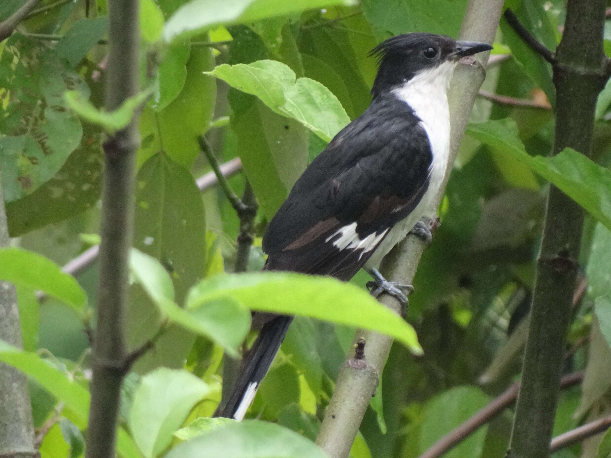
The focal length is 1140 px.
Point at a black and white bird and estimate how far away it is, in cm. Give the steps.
Location: (363, 185)
Edges: (225, 414), (451, 39)
Size in the image = √((451 − 225)² + (414 − 39)²) = 438 px
Real size ≈ 28.0 cm
Depth = focal length × real size / size in the image = 1140 × 28.0 / 438 = 72.9 cm
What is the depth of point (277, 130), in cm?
67.3
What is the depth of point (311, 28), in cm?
70.8
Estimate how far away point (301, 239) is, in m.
0.699
